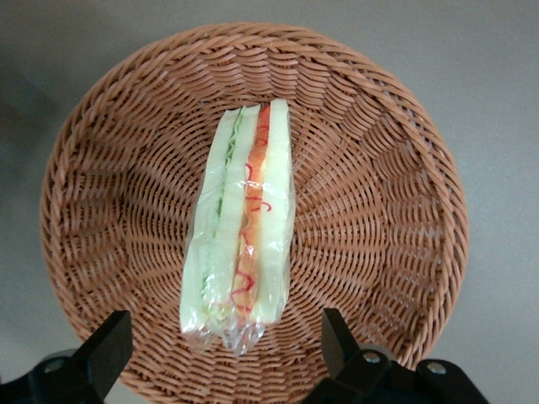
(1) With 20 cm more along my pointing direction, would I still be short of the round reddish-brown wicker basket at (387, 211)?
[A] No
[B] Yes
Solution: A
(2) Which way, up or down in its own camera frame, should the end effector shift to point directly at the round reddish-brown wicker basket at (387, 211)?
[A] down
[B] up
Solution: B
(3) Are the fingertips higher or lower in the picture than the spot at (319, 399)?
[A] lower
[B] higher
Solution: B
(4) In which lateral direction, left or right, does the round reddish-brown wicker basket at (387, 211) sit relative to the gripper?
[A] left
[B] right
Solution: B
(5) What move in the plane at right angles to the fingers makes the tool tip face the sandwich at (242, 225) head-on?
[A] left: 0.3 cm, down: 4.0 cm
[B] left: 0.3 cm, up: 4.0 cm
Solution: B
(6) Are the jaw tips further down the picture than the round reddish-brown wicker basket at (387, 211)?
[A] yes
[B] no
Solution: A
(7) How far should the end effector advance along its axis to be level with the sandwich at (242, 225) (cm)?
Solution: 1.5 cm.
